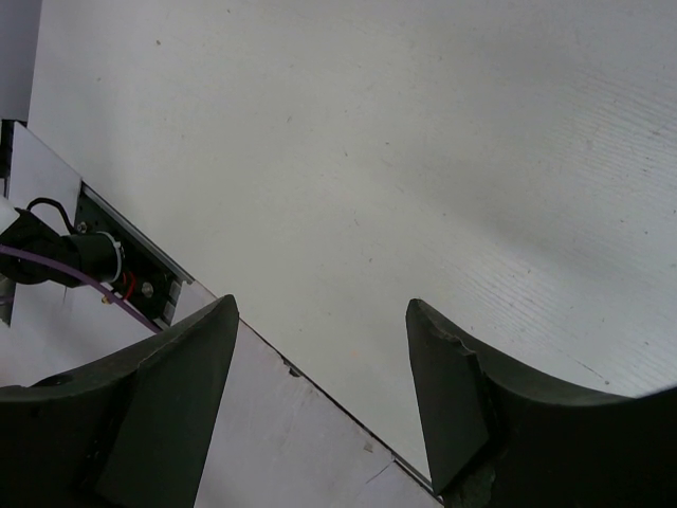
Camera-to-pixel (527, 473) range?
Around 6.3 cm.

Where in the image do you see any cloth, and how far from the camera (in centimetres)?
I can't see the cloth here.

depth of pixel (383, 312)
The camera is 34.4 cm from pixel (383, 312).

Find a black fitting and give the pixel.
(75, 251)

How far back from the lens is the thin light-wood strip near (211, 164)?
I can't tell, because I don't see any thin light-wood strip.

